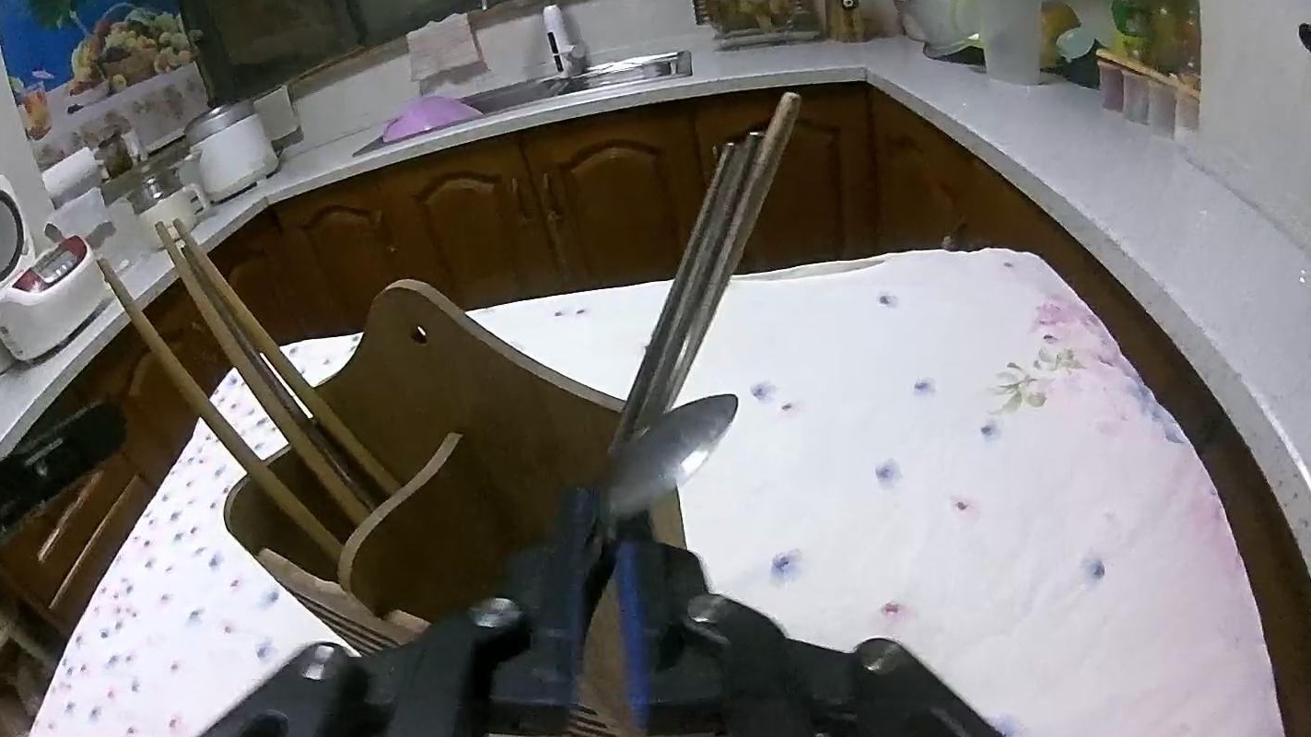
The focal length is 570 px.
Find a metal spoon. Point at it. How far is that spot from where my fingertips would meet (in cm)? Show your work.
Where the fingertips would meet: pixel (592, 510), depth ≈ 12.9 cm
Metal spoon: pixel (661, 459), depth ≈ 10.1 cm
Forward = object depth - fingertip depth = 10.1 - 12.9 = -2.8 cm
Right of the fingertips ≈ 1.2 cm
Down from the fingertips ≈ -1.8 cm
Total distance = √(forward² + right² + down²) = √((-2.8)² + 1.2² + (-1.8)²) = 3.5 cm
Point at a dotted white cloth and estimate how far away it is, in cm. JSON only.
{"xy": [947, 467], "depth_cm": 25.9}
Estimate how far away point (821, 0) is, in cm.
118.7
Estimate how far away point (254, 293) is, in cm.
122.2
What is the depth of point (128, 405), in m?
0.84
